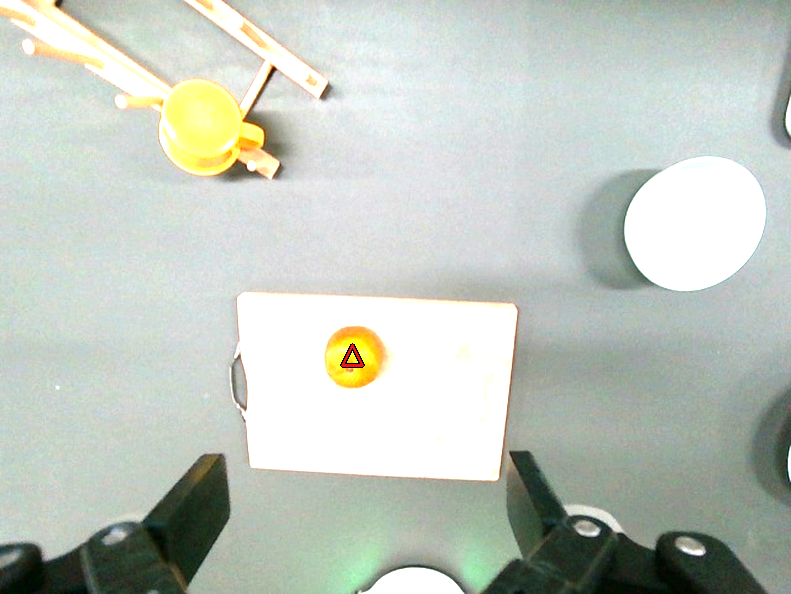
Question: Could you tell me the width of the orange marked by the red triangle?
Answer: 6.8 centimeters

